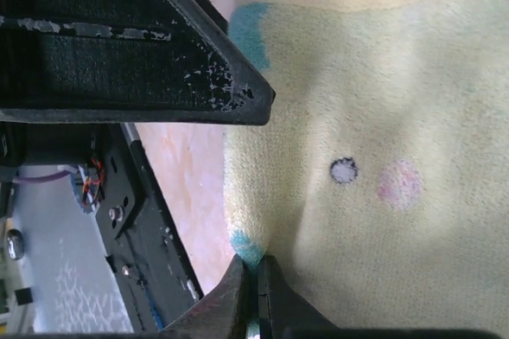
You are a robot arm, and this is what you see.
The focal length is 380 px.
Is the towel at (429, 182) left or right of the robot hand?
The answer is right.
